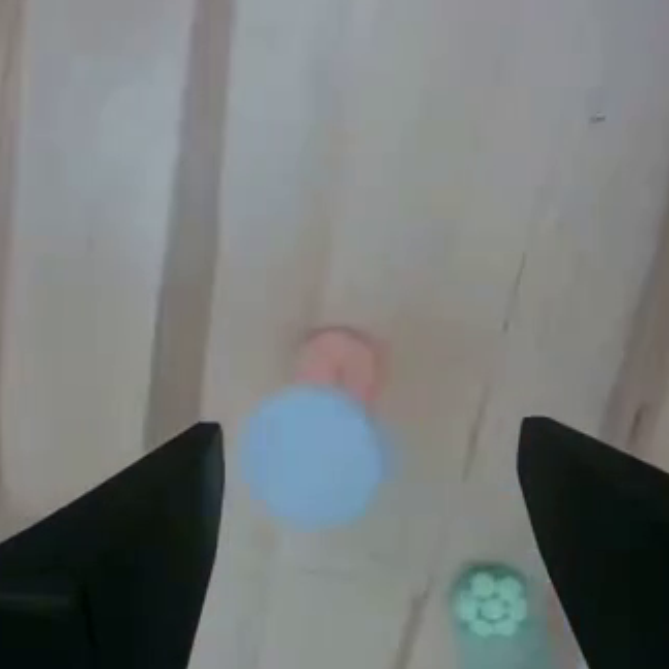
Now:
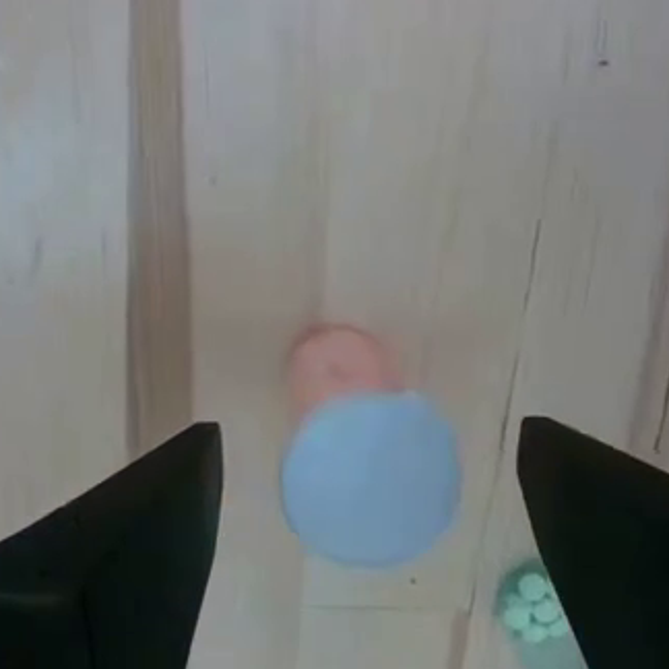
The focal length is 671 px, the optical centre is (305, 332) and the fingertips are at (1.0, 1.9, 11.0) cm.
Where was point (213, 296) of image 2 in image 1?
[232, 291]
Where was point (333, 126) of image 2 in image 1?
[348, 151]
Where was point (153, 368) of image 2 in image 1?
[174, 351]
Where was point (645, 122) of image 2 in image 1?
[634, 176]
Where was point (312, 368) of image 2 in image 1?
[312, 364]
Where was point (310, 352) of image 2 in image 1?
[311, 350]
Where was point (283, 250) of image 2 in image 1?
[295, 257]
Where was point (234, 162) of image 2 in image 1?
[261, 172]
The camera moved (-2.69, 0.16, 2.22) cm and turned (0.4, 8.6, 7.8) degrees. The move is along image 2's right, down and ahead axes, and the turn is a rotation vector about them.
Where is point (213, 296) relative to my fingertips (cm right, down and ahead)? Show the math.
In image 1: (232, 291)
Lens distortion: small
Corrected for the turn = (232, 291) rotated by (-0.4, -8.6, -7.8) degrees = (123, 312)
Parallax in x = 123 - 213 = -90 px
Pixels from centre = 123 - 305 = -182 px
Depth = (focal length × move right - pixels from centre × move ahead) / parallax = (671 × (-2.69) - (-182) × 2.22) / (-90) = (-1804.99 - (-404.04)) / (-90) = -1400.95 / (-90) = 15.6 cm
Right of the camera = (x - centre x) × depth / focal length = (213 - 305) × 15.6 / 671 = -2.1 cm
Down from the camera = (y - centre y) × depth / focal length = (296 - 332) × 15.6 / 671 = -0.8 cm
From the fingertips = (right, down, depth) - fingertips = (-2.1, -0.8, 15.6) - (1.0, 1.9, 11.0) = (-3.1, -2.7, 4.6) cm
Would closing now pinch that exact spot? no
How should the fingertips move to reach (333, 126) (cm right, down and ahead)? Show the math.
In image 1: (348, 151)
Lens distortion: small
Corrected for the turn = (348, 151) rotated by (-0.4, -8.6, -7.8) degrees = (223, 158)
Parallax in x = 223 - 333 = -110 px
Pixels from centre = 223 - 305 = -82 px
Depth = (focal length × move right - pixels from centre × move ahead) / parallax = (671 × (-2.69) - (-82) × 2.22) / (-110) = (-1804.99 - (-182.04)) / (-110) = -1622.95 / (-110) = 14.8 cm
Right of the camera = (x - centre x) × depth / focal length = (333 - 305) × 14.8 / 671 = 0.6 cm
Down from the camera = (y - centre y) × depth / focal length = (126 - 332) × 14.8 / 671 = -4.5 cm
From the fingertips = (right, down, depth) - fingertips = (0.6, -4.5, 14.8) - (1.0, 1.9, 11.0) = (-0.4, -6.4, 3.8) cm
Would closing now pinch that exact spot? no
